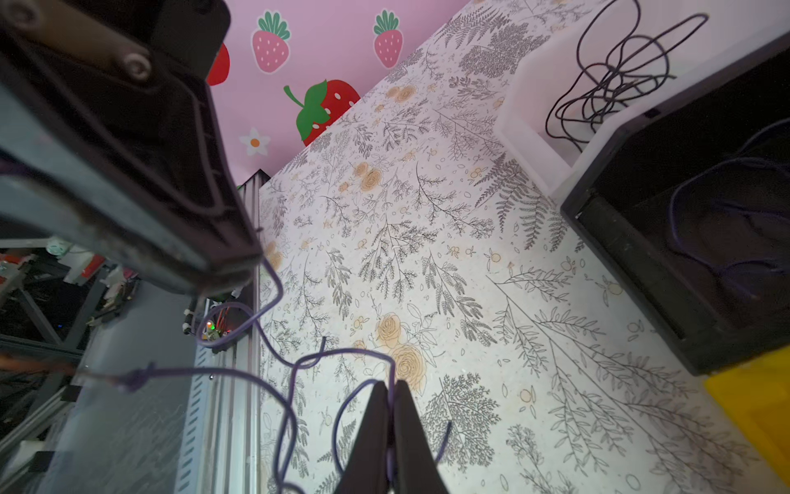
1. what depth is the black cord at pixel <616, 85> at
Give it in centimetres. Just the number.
26.5
